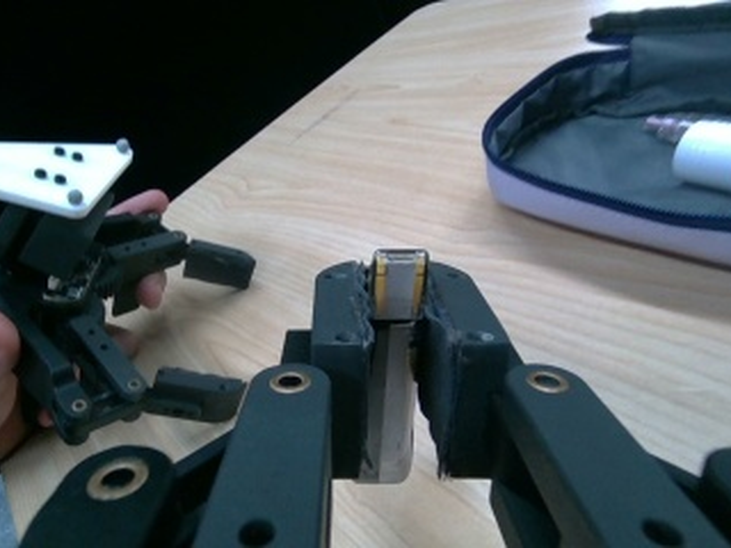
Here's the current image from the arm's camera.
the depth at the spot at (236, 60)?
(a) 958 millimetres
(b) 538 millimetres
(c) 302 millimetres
a
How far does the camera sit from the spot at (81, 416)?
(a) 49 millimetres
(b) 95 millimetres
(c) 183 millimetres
c
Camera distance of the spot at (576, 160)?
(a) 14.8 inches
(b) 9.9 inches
b
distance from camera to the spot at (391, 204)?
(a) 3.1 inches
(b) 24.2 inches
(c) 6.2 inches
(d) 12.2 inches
d
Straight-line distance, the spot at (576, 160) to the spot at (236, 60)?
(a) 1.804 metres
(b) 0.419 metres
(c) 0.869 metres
c
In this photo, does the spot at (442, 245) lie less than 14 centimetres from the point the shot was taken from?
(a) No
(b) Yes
a
